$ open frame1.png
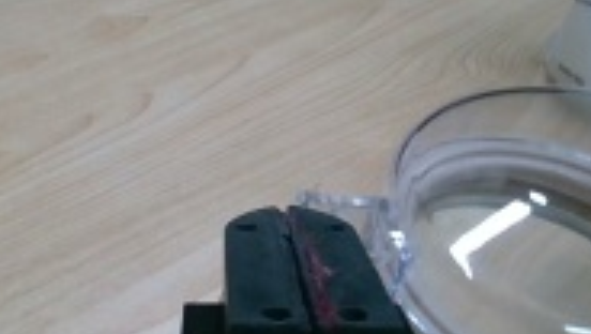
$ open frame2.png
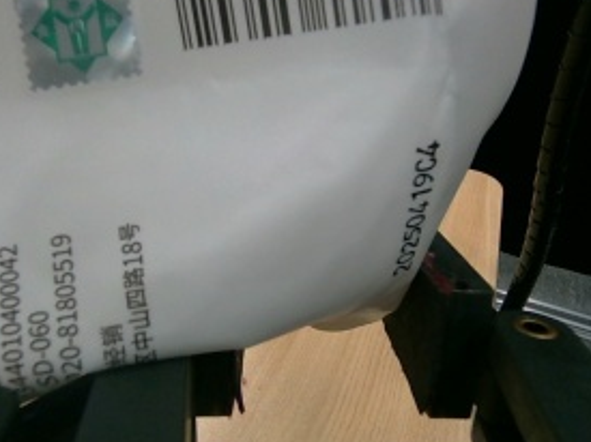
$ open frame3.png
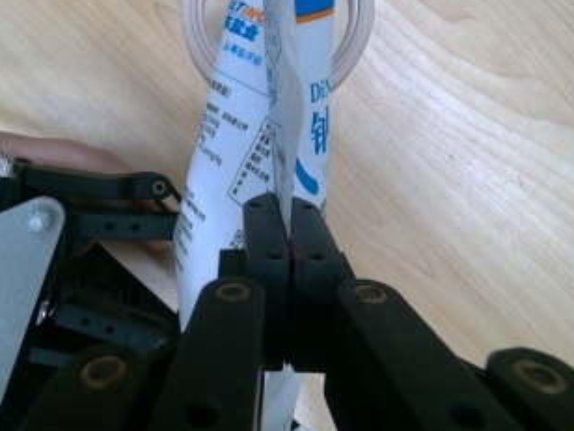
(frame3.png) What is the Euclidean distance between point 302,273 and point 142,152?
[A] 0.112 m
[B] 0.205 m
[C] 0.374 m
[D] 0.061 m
[B] 0.205 m
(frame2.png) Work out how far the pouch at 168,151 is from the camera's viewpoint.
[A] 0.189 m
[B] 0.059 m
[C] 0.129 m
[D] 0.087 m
[B] 0.059 m
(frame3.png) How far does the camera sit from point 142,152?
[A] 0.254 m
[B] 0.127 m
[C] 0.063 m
[A] 0.254 m
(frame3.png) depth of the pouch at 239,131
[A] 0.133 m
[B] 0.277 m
[A] 0.133 m
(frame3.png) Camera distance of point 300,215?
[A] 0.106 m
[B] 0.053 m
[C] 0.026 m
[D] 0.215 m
[A] 0.106 m
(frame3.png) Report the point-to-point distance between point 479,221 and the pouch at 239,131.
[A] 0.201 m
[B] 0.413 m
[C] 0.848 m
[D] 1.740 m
[A] 0.201 m
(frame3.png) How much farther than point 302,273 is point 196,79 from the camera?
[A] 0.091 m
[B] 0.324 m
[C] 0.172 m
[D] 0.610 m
[C] 0.172 m
